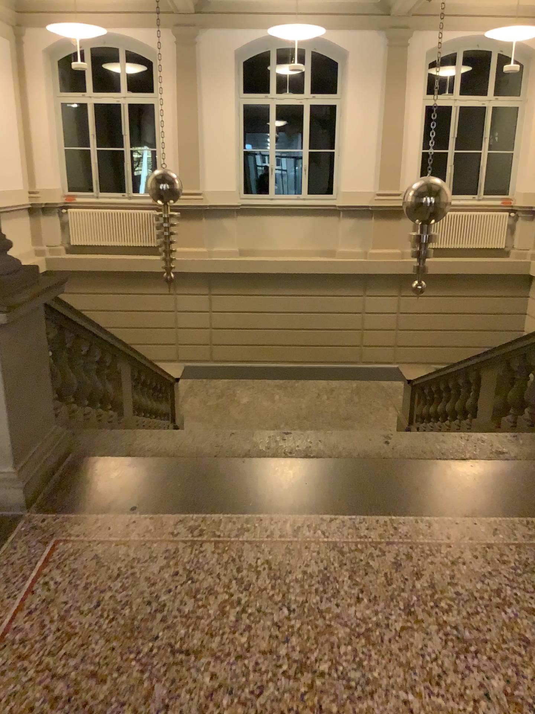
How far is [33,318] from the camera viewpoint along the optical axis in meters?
2.55

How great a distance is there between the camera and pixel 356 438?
326 centimetres

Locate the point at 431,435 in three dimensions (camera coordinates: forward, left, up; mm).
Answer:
(3293, -921, -478)

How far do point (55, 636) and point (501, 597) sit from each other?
1.46m

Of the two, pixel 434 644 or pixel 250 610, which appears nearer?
pixel 434 644

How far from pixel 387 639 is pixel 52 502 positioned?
1513 millimetres

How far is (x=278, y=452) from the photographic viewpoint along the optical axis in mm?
3023

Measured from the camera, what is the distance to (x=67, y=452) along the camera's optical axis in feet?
9.82

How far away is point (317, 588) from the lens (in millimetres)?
2045

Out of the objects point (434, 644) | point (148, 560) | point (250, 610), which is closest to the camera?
point (434, 644)

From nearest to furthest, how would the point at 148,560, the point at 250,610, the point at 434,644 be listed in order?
the point at 434,644 < the point at 250,610 < the point at 148,560

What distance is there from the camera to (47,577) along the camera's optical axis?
208cm

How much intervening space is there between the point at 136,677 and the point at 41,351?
1480 mm

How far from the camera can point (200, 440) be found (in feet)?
10.5

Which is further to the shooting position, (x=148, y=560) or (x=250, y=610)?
(x=148, y=560)

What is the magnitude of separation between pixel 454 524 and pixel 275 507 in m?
0.75

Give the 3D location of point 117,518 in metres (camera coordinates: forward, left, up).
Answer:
(2.44, 0.62, -0.70)

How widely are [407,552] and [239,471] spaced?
903mm

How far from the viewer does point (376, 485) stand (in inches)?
108

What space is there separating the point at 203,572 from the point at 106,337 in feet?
8.03

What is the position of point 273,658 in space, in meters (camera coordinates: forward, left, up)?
(1.75, -0.02, -0.91)

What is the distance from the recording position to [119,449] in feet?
10.0
